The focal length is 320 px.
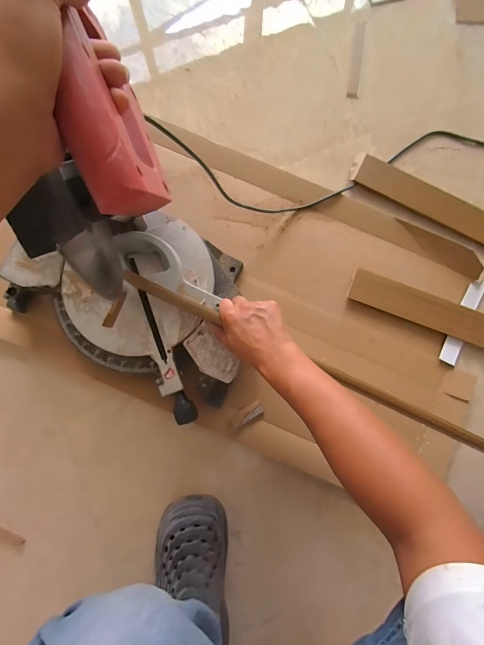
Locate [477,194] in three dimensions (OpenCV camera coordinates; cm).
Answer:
(49.0, -26.6, 65.9)

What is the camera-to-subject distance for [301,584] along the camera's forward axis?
577 millimetres

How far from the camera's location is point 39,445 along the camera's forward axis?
22.75 inches

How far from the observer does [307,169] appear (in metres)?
0.66

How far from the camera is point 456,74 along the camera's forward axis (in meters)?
0.69

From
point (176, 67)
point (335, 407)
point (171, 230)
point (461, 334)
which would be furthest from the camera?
point (176, 67)

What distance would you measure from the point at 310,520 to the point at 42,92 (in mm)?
687

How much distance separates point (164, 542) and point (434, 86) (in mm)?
1042

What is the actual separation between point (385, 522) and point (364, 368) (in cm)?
34.9

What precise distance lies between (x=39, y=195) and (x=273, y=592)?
27.87 inches

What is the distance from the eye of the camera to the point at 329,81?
2.246ft

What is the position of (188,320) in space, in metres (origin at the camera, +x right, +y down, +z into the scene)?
(-0.091, -0.004, 0.538)

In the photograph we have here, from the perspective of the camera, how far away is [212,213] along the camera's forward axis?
0.65 metres

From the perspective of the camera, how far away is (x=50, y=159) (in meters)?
0.19

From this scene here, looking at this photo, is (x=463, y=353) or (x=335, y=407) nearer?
(x=335, y=407)

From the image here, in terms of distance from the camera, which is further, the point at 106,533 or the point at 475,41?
the point at 475,41

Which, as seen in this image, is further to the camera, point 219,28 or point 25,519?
point 219,28

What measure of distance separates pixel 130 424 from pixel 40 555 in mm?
266

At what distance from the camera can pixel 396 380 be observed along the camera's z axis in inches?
24.20

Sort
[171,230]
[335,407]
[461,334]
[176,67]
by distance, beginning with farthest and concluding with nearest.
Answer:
[176,67] → [461,334] → [171,230] → [335,407]

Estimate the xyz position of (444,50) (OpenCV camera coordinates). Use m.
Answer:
(0.440, -0.592, 0.688)

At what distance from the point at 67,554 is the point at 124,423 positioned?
0.24 m

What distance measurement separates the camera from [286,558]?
0.59 meters
